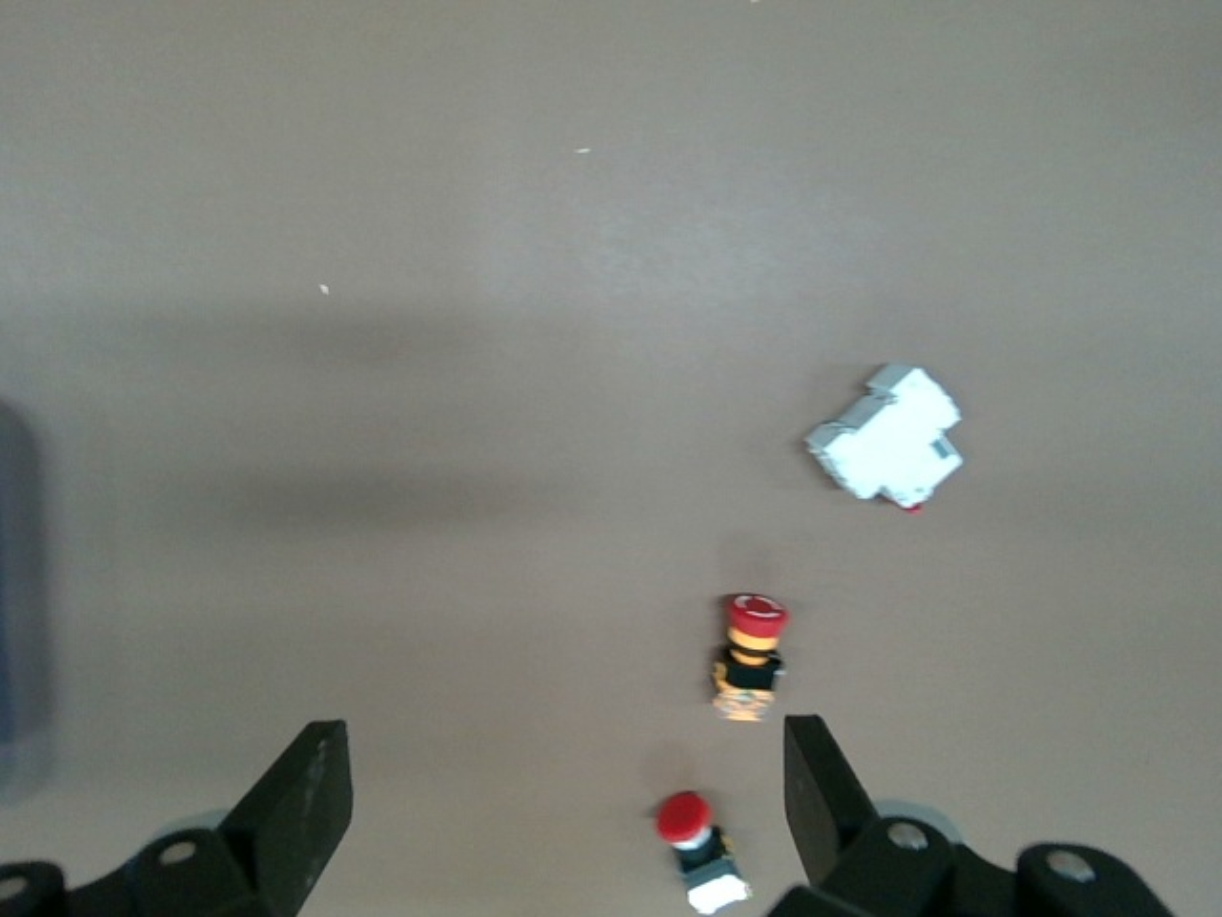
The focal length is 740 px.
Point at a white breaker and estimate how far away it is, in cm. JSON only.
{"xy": [888, 436], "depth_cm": 43.9}
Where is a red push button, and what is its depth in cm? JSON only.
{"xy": [697, 845], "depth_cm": 49.7}
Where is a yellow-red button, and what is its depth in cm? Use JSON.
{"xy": [749, 656], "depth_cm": 47.0}
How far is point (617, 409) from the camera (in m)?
0.45
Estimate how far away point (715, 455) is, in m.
0.47
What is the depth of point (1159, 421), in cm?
49.4
